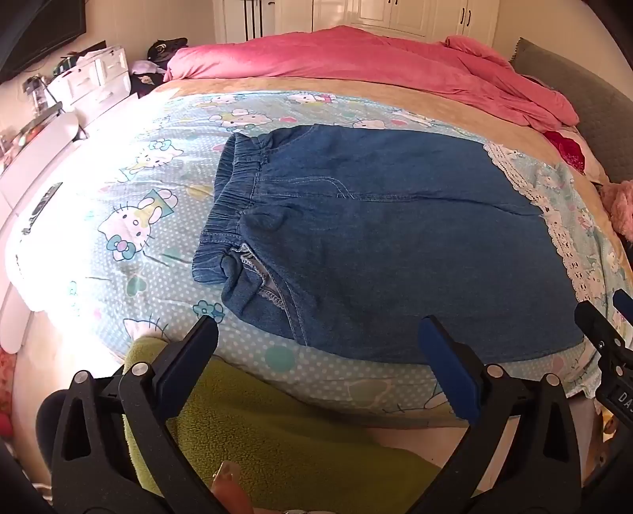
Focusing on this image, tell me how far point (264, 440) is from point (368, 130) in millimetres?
417

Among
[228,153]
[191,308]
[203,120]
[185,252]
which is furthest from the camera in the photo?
[203,120]

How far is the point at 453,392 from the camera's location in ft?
0.224

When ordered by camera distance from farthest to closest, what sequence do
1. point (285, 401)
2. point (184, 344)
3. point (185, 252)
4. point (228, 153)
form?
point (228, 153) → point (185, 252) → point (285, 401) → point (184, 344)

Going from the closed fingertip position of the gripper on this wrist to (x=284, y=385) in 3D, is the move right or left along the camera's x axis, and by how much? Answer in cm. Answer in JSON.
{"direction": "left", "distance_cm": 2.4}

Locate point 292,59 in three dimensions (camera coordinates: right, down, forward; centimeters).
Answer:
(-7.5, -59.5, 57.7)

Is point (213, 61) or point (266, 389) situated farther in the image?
point (213, 61)

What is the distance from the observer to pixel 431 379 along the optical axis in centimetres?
16.2

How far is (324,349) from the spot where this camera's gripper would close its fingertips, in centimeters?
4.8

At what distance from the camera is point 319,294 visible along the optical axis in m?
0.171

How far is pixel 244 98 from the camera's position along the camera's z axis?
1.543 ft

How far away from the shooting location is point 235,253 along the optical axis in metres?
0.188

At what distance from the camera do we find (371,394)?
16.1cm

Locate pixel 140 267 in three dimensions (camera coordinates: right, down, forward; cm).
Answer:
(-18.0, 1.5, 20.2)

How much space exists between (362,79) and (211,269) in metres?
0.728

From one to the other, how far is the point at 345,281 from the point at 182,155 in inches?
12.69

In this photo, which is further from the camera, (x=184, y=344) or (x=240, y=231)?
(x=240, y=231)

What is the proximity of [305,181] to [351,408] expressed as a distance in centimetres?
22.8

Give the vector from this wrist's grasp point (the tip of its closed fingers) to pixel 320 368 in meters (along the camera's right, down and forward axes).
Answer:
(0.003, 0.051, 0.037)

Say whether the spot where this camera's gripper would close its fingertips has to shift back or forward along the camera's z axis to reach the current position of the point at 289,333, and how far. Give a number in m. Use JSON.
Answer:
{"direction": "forward", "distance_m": 0.035}

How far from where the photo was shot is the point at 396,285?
19.4 cm

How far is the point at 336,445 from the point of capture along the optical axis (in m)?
0.125

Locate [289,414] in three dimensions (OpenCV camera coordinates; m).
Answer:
(-0.019, 0.110, 0.139)

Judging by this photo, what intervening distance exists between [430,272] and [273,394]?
0.166 metres

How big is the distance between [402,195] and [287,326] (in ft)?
0.626

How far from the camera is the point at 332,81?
22.64 inches

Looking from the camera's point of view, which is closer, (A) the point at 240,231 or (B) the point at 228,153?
(A) the point at 240,231
